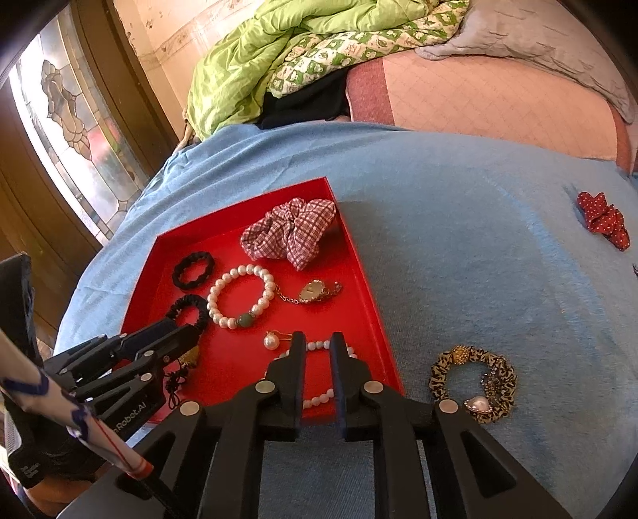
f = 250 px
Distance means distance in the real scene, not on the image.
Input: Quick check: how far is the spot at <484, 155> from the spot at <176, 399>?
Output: The distance is about 504 millimeters.
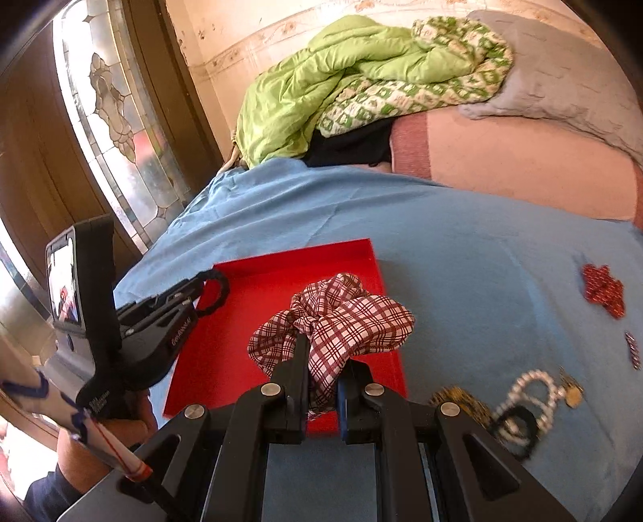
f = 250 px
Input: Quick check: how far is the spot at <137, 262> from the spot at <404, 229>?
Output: The distance is about 978 millimeters.
